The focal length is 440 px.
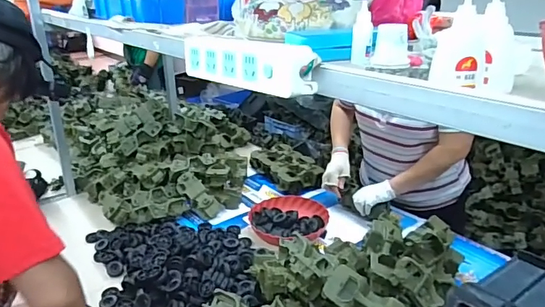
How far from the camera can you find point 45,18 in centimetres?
141.1

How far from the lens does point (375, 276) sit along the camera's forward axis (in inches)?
40.03

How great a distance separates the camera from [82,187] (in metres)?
1.638

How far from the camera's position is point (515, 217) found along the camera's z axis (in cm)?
220.9

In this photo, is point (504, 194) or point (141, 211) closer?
point (141, 211)

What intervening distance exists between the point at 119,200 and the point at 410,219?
0.956m

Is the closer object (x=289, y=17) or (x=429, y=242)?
(x=289, y=17)

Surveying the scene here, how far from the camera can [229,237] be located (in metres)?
1.299

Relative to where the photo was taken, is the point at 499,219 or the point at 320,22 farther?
the point at 499,219

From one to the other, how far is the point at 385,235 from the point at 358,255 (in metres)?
0.083

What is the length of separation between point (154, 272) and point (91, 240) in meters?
0.360

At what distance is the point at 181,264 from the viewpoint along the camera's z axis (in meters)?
1.144

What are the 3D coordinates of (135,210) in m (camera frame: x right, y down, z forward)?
(-0.446, 0.185, 1.414)

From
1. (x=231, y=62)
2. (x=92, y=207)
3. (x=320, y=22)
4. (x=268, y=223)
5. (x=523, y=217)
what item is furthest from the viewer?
(x=523, y=217)

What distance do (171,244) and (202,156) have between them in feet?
1.420

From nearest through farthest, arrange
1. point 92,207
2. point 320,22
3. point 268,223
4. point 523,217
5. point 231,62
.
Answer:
point 231,62 < point 320,22 < point 268,223 < point 92,207 < point 523,217

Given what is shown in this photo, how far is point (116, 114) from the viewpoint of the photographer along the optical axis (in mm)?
1936

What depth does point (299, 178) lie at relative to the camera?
5.329 feet

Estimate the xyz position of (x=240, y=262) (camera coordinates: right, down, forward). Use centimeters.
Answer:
(-8.3, 28.2, 114.1)

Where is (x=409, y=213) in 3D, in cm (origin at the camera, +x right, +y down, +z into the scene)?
(44.3, 19.4, 145.6)

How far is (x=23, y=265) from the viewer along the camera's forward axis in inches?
23.89

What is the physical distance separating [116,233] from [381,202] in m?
0.826

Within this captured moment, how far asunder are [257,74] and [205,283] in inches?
28.56
